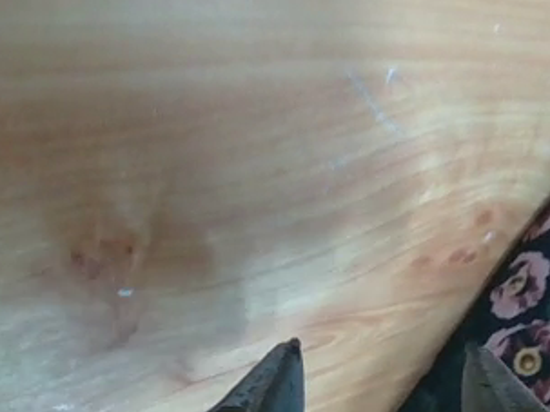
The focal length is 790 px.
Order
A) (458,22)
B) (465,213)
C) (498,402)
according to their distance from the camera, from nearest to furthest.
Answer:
(498,402) → (458,22) → (465,213)

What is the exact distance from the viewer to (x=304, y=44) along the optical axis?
128 millimetres

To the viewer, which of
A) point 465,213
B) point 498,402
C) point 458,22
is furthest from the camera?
point 465,213

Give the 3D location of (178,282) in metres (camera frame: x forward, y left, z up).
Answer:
(0.142, 0.016, -0.014)

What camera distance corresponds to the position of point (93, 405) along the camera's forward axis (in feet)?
0.479

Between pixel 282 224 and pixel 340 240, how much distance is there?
1.7 cm

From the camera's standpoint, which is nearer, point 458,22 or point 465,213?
point 458,22

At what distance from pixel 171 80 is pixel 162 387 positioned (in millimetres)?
64

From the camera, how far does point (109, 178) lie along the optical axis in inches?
4.84

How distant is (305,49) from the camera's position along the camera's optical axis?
12.9 cm

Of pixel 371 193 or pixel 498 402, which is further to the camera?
pixel 371 193

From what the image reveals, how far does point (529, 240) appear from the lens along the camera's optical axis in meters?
0.189

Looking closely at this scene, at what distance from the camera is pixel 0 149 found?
112 mm

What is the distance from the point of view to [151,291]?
139 mm

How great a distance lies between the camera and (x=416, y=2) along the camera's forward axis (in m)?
0.136

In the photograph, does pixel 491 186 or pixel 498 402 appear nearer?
pixel 498 402

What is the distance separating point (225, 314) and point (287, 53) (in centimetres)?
5.3

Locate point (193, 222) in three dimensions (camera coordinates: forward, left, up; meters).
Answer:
(0.136, 0.013, -0.003)

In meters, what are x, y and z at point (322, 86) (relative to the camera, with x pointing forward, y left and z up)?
(0.135, -0.008, 0.020)

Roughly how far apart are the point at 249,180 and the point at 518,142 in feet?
0.228

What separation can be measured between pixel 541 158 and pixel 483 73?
38 millimetres

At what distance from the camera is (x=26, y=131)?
0.368ft
